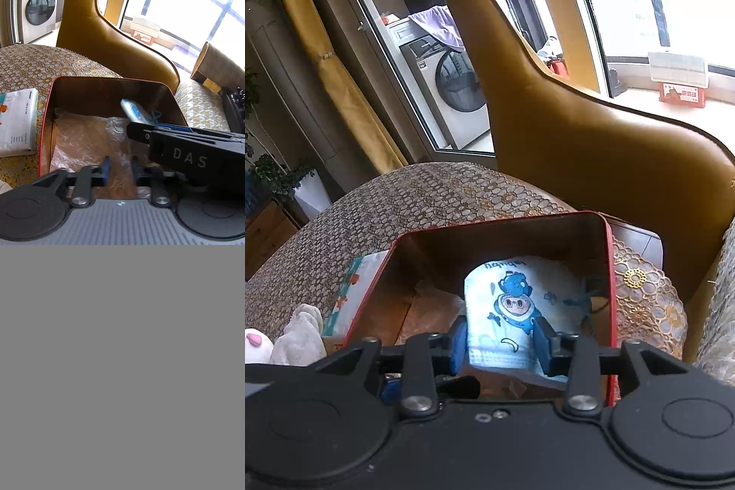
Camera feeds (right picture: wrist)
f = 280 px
* **measured distance pixel (690, 58) to the red-rimmed rectangular tin at (609, 271) (cm):** 195
* **range to the red-rimmed rectangular tin at (609, 271) (cm):** 14
* **estimated 3D distance, pixel (527, 36) to pixel (570, 223) (cm):** 250
* **camera proximity pixel (489, 319) vs pixel (570, 223):** pixel (489, 319)
* **lens-to-pixel (391, 44) distance (cm):** 117
* **depth diff pixel (690, 58) - pixel (715, 416) (cm):** 108
